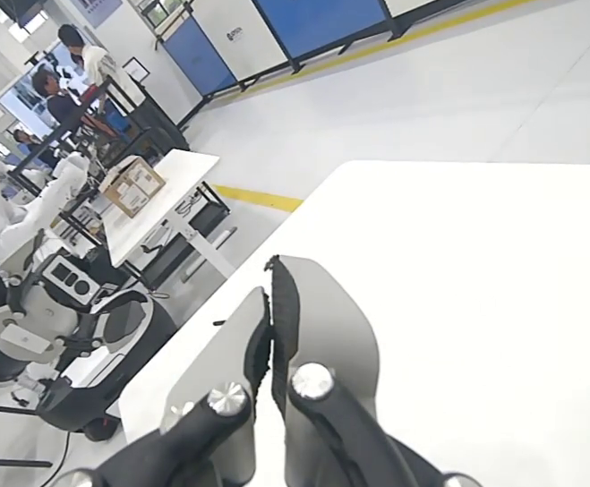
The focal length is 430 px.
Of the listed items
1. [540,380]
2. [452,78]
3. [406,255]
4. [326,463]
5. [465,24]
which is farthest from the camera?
[465,24]

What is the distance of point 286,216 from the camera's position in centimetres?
210.9

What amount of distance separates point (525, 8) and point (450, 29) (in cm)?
41.0

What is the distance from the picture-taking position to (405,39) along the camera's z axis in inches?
106.96

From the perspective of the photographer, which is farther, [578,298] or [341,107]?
[341,107]

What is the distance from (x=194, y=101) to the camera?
17.725ft

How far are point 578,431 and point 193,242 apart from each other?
149.8 centimetres

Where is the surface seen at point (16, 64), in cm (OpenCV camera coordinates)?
(-331.5, -209.2, 490.2)

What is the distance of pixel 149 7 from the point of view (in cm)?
517.8

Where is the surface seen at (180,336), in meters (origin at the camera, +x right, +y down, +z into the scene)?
(-0.189, 0.158, 0.652)

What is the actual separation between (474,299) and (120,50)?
5.454 m

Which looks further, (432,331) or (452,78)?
(452,78)

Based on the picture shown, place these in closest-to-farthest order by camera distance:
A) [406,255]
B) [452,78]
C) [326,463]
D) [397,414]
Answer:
[326,463]
[397,414]
[406,255]
[452,78]

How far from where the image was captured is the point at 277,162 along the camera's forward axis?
2654mm

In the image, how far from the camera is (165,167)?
200.1cm

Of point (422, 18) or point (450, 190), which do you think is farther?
point (422, 18)

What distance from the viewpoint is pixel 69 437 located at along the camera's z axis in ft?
6.465

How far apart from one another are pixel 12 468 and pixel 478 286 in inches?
110.89

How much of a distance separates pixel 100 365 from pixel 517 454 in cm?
172.3

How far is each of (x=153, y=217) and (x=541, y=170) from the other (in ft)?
4.373

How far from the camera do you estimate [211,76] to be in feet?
16.048

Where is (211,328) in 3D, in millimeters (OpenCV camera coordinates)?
(-127, 134, 611)

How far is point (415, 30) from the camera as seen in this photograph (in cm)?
270.7
